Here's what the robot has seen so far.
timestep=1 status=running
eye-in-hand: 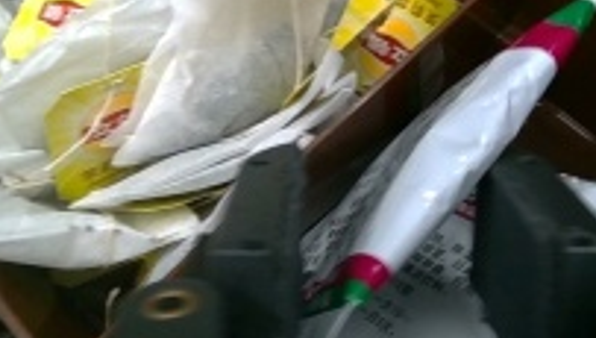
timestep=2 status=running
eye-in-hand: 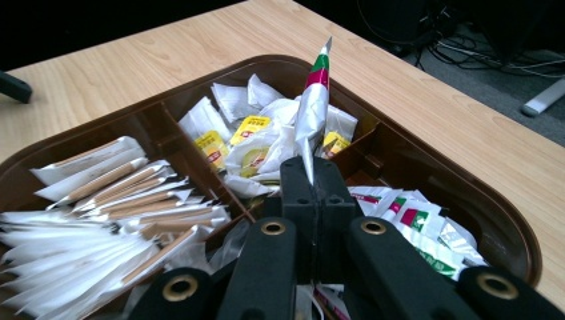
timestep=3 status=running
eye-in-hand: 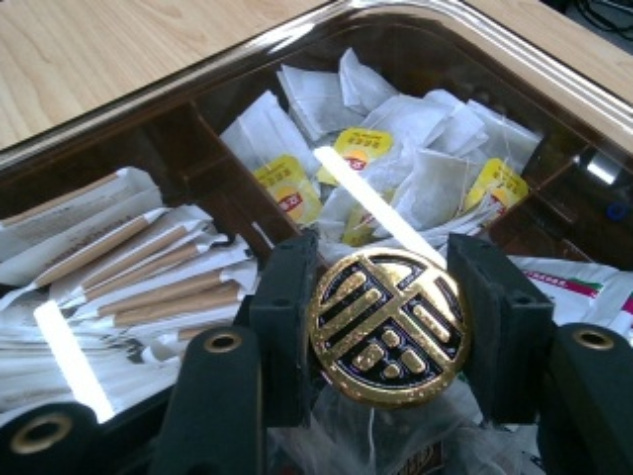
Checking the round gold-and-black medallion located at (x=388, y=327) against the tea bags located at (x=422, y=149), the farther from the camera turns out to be the tea bags.
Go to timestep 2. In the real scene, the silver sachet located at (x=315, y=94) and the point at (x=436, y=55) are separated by one thousand seven hundred seventy-four millimetres, point to point.
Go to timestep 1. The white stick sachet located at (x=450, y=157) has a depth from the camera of eighty-nine millimetres.
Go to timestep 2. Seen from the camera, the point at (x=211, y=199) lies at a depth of two hundred eighteen millimetres.
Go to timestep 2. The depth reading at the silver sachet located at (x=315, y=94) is one hundred thirty-one millimetres.
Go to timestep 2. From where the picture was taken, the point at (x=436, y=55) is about one thousand five hundred ninety-four millimetres away.
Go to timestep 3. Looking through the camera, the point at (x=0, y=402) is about one hundred thirty-three millimetres away.
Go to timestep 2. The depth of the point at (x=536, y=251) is one hundred fifty-three millimetres.
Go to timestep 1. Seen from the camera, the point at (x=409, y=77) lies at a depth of one hundred twenty-four millimetres.
